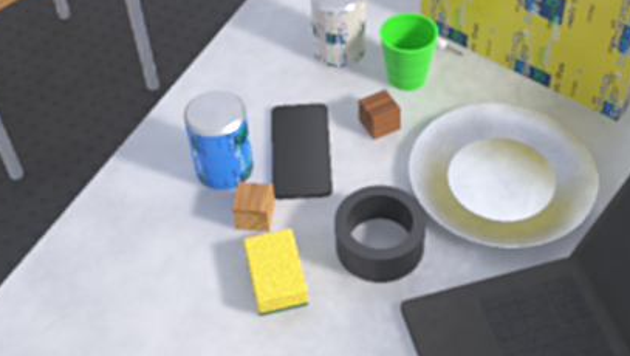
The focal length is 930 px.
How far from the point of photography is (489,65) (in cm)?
128.4

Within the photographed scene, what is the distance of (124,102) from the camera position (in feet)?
7.24

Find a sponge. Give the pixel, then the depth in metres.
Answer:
(276,273), 1.046 metres

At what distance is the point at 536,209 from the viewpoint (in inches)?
44.08

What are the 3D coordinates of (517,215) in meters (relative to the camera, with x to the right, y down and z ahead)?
(0.244, 0.045, 1.115)

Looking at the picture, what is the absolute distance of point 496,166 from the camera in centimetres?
116.5

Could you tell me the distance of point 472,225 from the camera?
110.0cm

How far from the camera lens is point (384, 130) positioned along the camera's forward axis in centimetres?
120.3

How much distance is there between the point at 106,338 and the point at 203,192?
0.721ft

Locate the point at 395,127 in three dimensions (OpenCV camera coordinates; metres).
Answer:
(0.106, -0.066, 1.209)

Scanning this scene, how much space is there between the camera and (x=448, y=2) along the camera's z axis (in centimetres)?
127.1

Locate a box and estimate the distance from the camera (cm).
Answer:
(539,0), 115.9 cm

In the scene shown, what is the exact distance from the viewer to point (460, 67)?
128.5cm

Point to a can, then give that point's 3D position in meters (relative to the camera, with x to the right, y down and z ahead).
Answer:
[338, 22], at (0.031, -0.208, 1.225)
